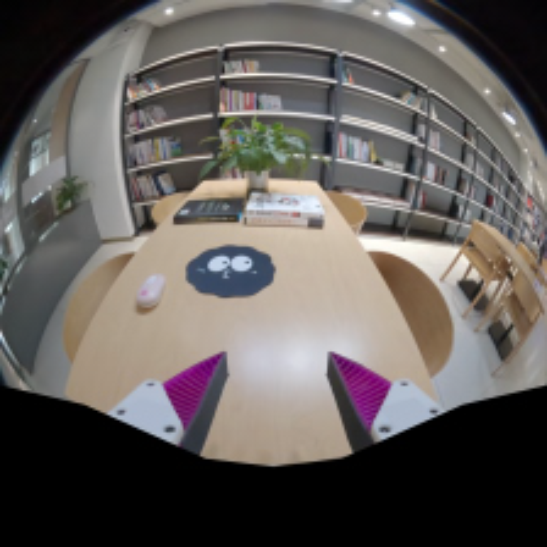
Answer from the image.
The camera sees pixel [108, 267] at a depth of 56.5 centimeters.
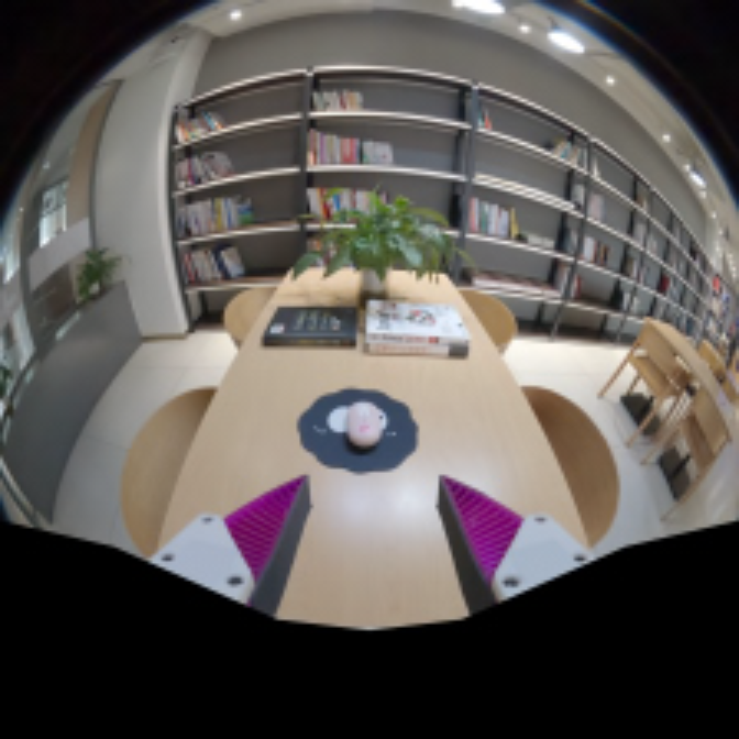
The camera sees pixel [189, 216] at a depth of 172.3 centimeters.
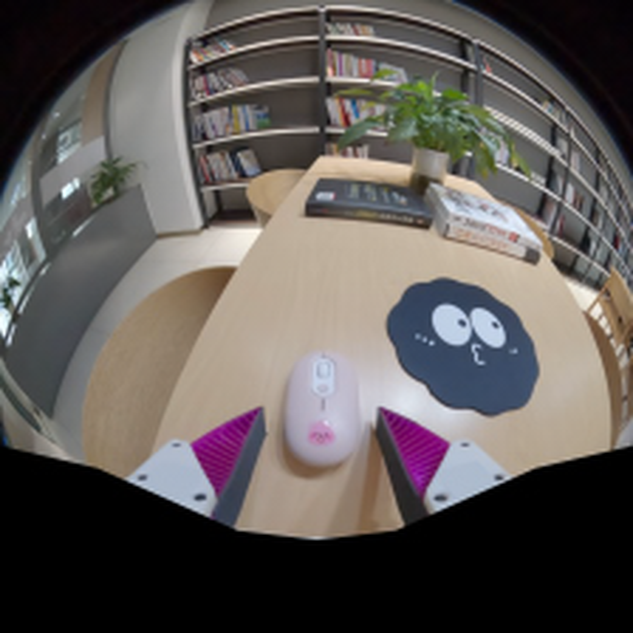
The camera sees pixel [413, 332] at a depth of 26.1 centimeters.
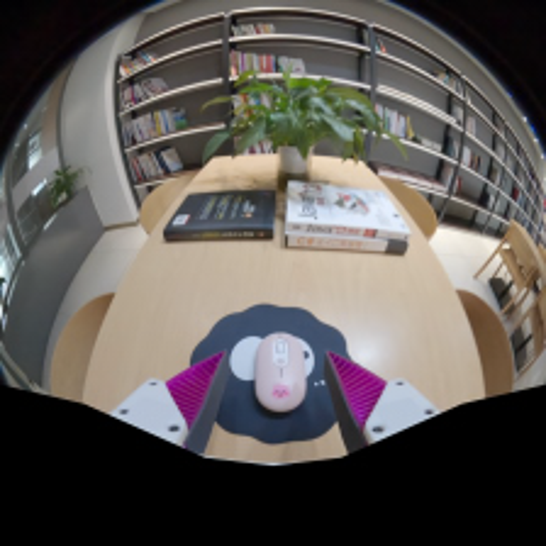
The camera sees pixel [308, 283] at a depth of 35.4 centimeters.
